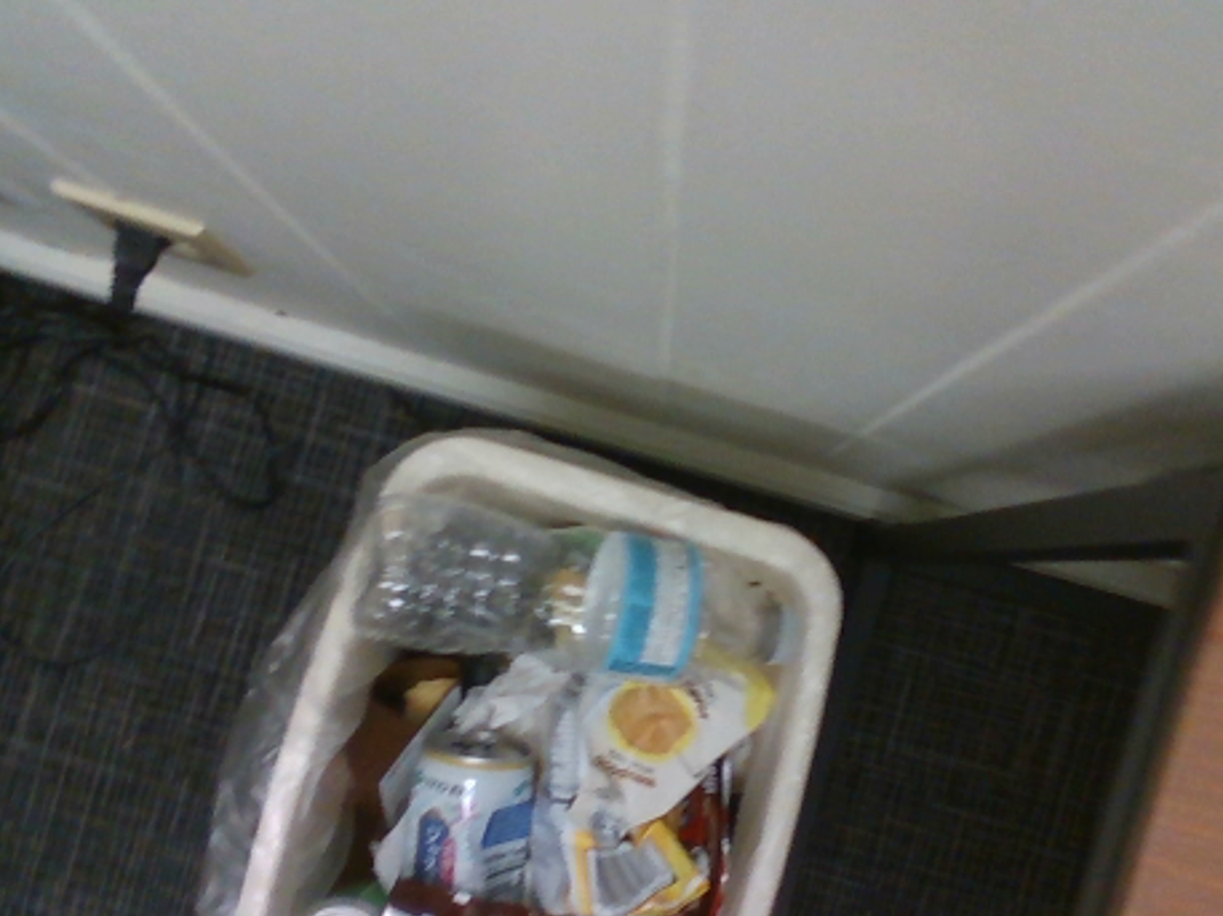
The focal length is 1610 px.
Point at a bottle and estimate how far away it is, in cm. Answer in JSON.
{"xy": [465, 578], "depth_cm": 73.7}
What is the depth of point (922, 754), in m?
1.096
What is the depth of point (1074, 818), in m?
1.097
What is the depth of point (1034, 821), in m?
1.096
